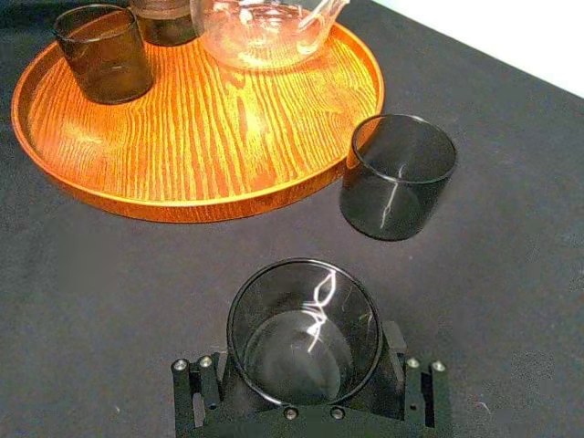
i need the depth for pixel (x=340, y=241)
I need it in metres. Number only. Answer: 0.245
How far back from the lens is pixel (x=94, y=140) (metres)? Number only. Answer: 0.294
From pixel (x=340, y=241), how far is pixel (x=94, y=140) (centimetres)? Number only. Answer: 21.8
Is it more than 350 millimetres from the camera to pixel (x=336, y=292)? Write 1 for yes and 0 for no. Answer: 0
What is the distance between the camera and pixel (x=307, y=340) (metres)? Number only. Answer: 0.187
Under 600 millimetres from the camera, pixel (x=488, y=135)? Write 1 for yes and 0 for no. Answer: 1
